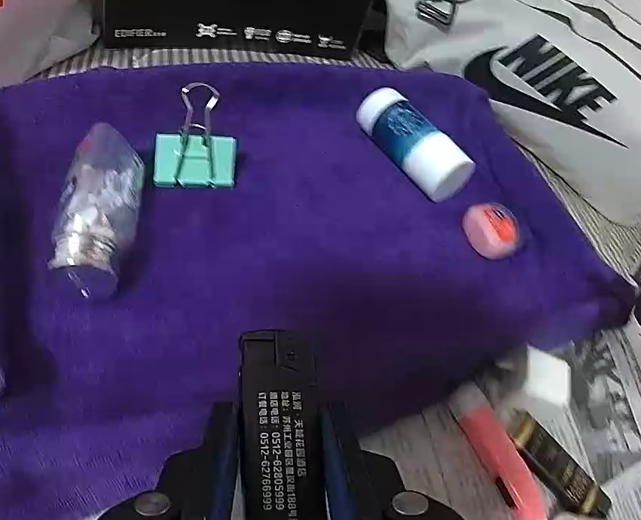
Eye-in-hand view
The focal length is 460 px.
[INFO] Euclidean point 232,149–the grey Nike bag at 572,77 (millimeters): 271
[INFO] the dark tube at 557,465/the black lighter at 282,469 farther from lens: dark tube
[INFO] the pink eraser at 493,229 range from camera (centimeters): 25.7
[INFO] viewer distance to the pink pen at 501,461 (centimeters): 18.3
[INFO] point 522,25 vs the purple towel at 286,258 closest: purple towel at 286,258
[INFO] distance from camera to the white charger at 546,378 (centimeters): 19.9
